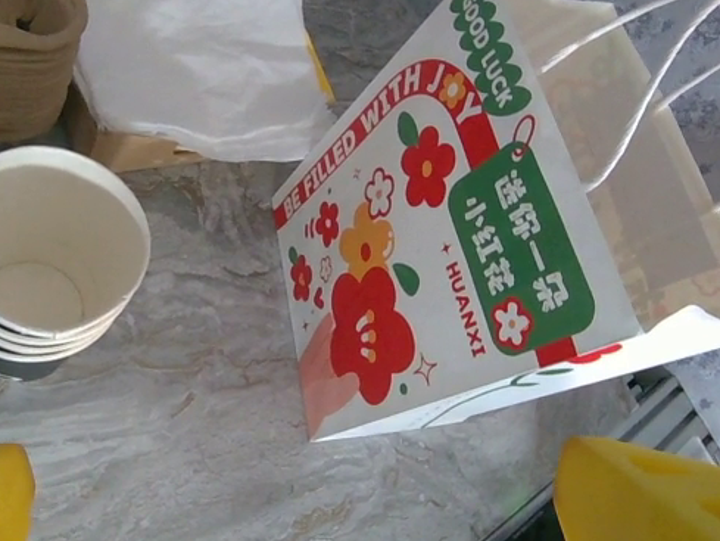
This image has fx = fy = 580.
To come in line with the gripper, the lidless white cup at x=44, y=236 has to travel across the image to the right.
In this photo, the way the lidless white cup at x=44, y=236 must go, left or right, to reach the paper bag at x=460, y=283 is right.
